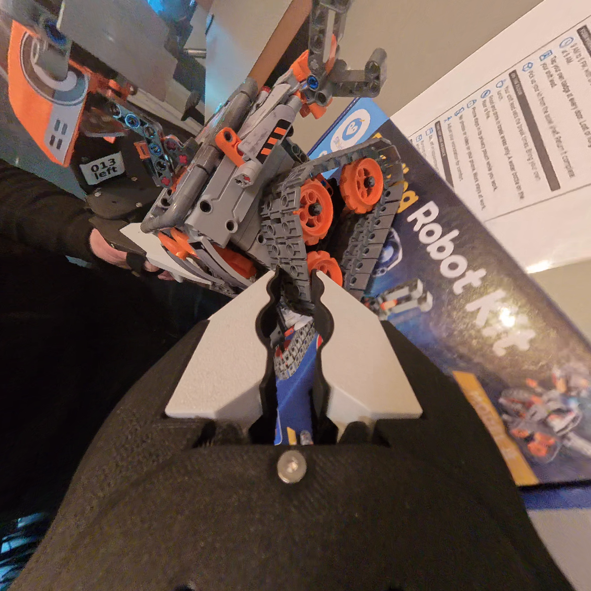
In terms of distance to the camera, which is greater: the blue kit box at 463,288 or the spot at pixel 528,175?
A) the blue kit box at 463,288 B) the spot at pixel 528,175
B) the spot at pixel 528,175
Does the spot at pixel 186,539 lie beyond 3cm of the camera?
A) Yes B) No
A) Yes
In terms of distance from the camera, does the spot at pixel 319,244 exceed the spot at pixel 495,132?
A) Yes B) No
B) No
